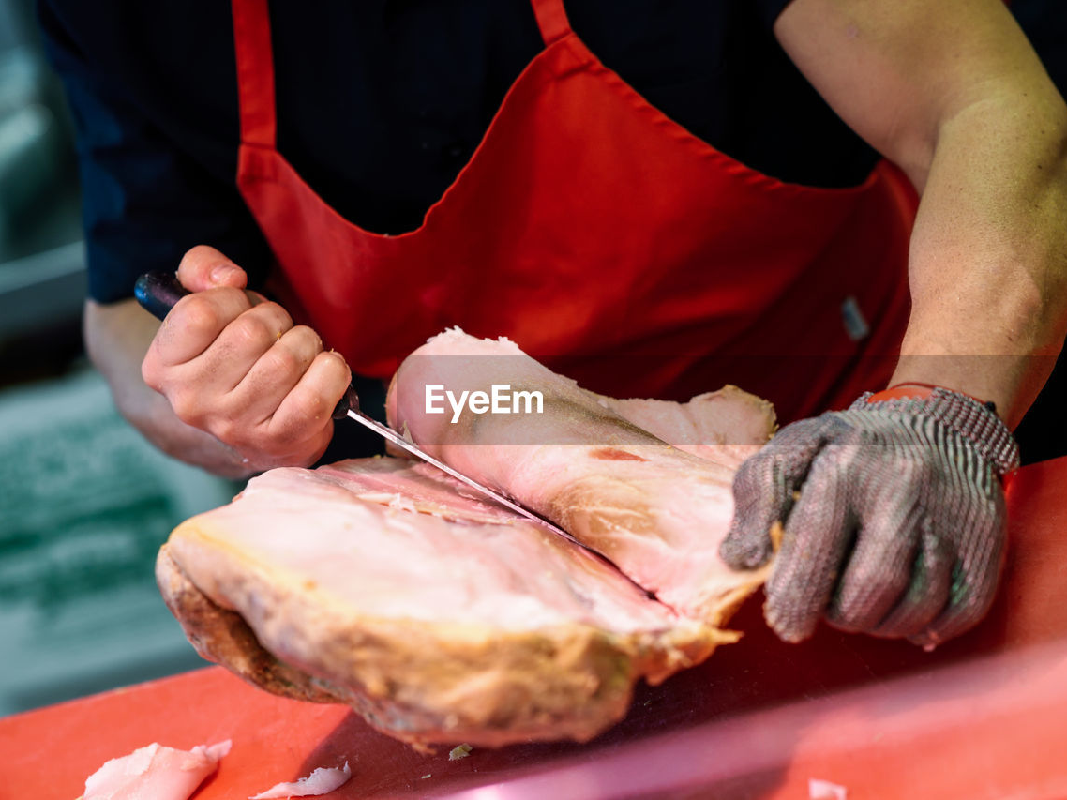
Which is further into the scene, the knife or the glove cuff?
the knife
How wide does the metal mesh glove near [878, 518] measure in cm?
12.7 centimetres
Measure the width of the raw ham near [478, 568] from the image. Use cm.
29.2 centimetres
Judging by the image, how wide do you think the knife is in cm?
2.2 centimetres
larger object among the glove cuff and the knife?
the knife
